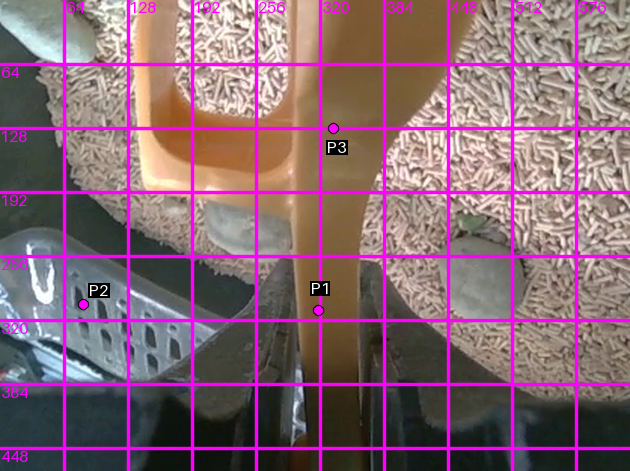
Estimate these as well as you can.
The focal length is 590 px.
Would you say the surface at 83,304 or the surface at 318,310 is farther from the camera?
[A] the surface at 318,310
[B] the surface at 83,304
B
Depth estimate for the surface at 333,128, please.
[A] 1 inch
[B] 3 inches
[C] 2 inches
B
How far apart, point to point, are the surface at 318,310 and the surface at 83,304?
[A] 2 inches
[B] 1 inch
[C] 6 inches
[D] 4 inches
C
